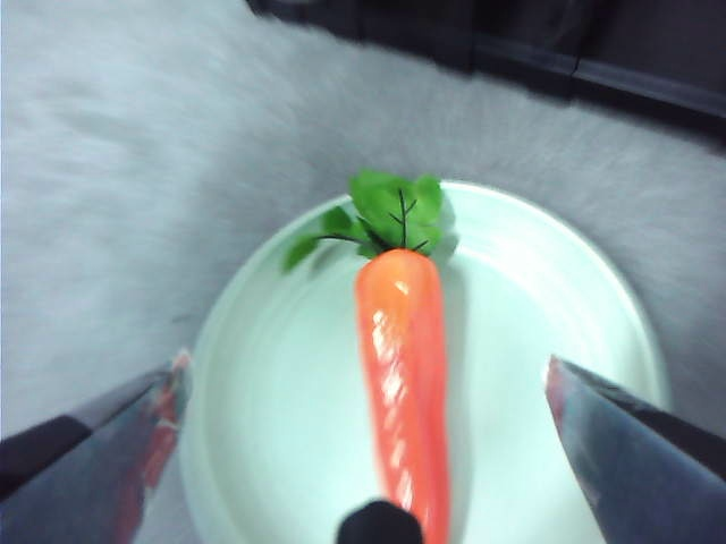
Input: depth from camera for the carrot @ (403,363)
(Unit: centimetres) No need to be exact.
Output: 21
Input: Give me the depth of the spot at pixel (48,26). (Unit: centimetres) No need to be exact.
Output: 43
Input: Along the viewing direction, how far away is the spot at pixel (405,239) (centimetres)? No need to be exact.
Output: 23
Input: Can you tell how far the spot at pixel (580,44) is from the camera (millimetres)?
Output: 251
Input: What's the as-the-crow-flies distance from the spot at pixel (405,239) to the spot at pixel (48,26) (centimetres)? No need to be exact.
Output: 40
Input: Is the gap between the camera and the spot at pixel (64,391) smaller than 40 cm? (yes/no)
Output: Yes.
